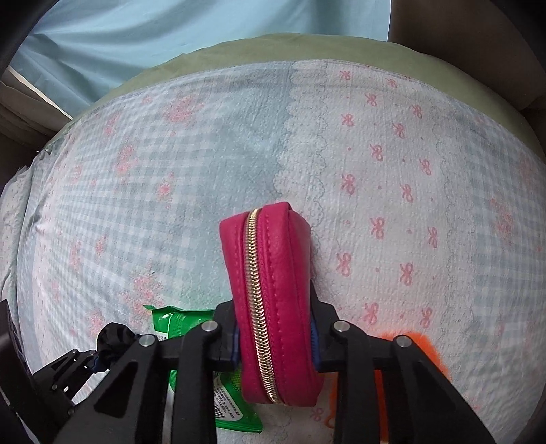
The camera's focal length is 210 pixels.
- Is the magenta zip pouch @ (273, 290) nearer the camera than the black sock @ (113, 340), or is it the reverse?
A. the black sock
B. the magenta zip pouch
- B.
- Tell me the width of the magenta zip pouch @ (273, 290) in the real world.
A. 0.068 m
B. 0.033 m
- B.
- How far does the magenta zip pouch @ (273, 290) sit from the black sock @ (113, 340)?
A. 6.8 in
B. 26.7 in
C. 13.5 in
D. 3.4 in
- A.
